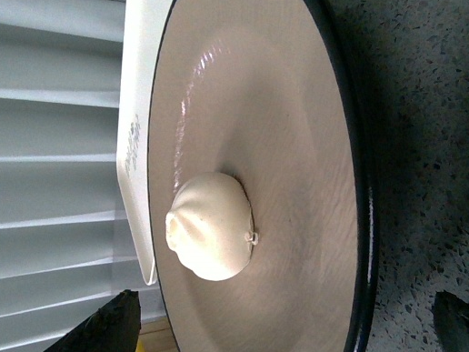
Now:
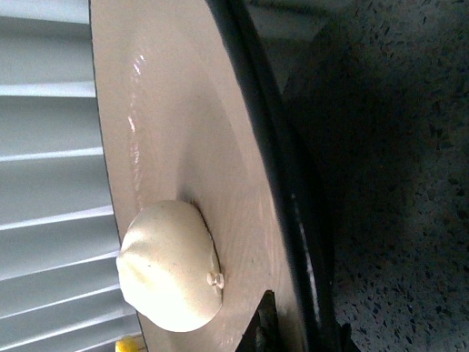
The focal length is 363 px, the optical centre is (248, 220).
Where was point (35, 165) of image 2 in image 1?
[40, 169]
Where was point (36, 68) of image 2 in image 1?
[51, 76]
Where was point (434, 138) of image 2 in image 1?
[397, 118]
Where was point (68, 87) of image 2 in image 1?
[79, 95]
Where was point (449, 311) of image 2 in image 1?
[408, 247]
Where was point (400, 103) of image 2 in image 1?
[374, 94]
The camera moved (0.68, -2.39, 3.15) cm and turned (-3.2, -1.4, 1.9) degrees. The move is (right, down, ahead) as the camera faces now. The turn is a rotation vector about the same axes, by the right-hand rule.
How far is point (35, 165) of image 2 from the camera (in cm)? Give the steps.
Same point in image 1: (40, 169)
Lens distortion: small
Without the rotation = (40, 169) rotated by (3.2, 1.4, -1.9) degrees = (48, 156)
Disparity in x = 48 - 35 = 13 px
Pixels from centre = 48 - 248 = -200 px
Depth = (focal length · move right - pixels from centre · move ahead) / disparity = (363 · 0.68 - (-200) · 3.15) / 13 = (246.84 - (-630)) / 13 = 876.84 / 13 = 67.4 cm
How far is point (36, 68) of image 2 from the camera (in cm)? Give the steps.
Same point in image 1: (51, 76)
Lens distortion: small
Without the rotation = (51, 76) rotated by (3.2, 1.4, -1.9) degrees = (53, 61)
Disparity in x = 53 - 36 = 17 px
Pixels from centre = 53 - 248 = -195 px
Depth = (focal length · move right - pixels from centre · move ahead) / disparity = (363 · 0.68 - (-195) · 3.15) / 17 = (246.84 - (-614.25)) / 17 = 861.09 / 17 = 50.7 cm
